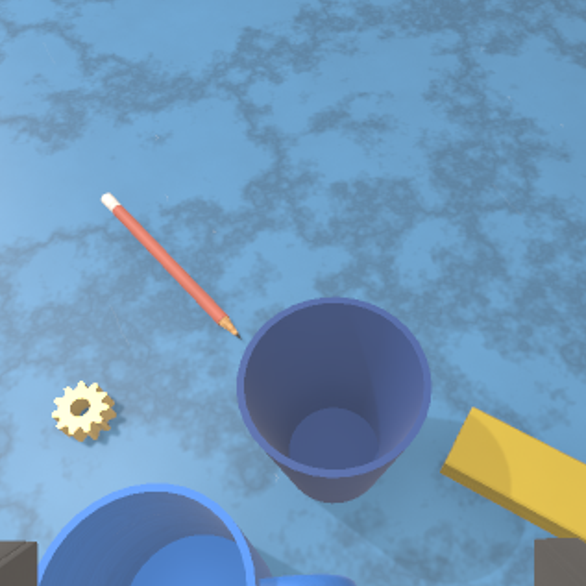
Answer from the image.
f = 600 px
to point at the cup seen at (333, 394) how must the gripper move in left right and up down
1.1 centimetres right and 1.7 centimetres up.
to point at the pen how must the gripper move in left right and up down
9.2 centimetres left and 9.3 centimetres up.
to point at the gear how must the gripper move in left right and up down
13.2 centimetres left and 0.8 centimetres up.
to point at the surface at (354, 335) how must the gripper move in left right and up down
2.0 centimetres right and 4.9 centimetres up.
Estimate how much forward motion is left before the fingertips draw level with the block.
16.9 centimetres.
How far forward, along the gripper's axis, is the pen from the tips of the jaws?
24.6 centimetres.
